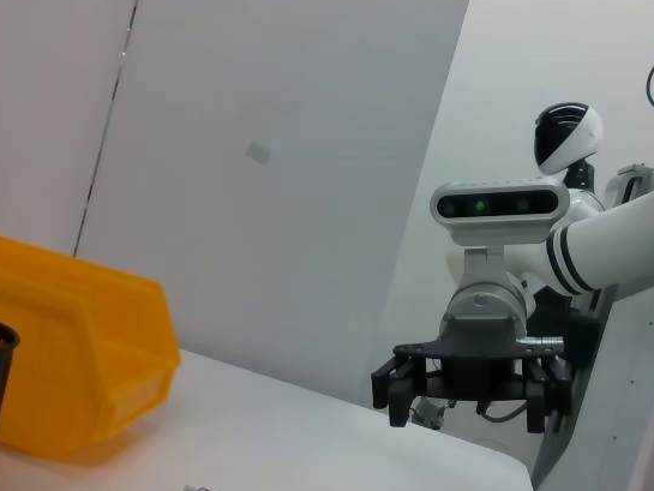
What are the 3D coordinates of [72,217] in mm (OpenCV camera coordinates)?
(-314, -34, 910)

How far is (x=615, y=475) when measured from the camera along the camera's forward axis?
2.00 meters

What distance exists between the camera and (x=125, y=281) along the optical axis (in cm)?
62.0

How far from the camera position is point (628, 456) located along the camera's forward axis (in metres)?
1.99

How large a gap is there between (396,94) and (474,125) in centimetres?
172.4

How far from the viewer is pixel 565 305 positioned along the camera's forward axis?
2041 mm

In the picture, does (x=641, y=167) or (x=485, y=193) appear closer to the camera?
(x=485, y=193)

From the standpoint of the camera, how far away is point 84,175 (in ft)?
2.99

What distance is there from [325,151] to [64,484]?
53.1 centimetres

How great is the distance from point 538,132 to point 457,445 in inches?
61.49

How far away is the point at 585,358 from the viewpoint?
2022 millimetres

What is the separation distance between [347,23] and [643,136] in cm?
190.2

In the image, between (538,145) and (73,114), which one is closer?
(73,114)

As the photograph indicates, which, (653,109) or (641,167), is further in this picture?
(653,109)

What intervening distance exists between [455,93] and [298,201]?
177.8 centimetres

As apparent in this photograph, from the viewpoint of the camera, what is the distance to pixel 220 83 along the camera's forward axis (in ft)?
3.00

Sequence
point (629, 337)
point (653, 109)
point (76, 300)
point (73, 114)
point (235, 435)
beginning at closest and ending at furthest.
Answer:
1. point (76, 300)
2. point (235, 435)
3. point (73, 114)
4. point (629, 337)
5. point (653, 109)

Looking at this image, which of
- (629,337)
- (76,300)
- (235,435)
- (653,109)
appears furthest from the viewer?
(653,109)

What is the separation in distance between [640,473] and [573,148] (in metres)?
0.93

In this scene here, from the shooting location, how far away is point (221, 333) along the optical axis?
36.44 inches

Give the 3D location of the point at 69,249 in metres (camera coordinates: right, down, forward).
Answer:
(-0.324, 0.005, 0.925)

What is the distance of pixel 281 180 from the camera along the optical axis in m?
0.91

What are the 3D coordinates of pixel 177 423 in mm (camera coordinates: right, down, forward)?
(-133, 158, 651)
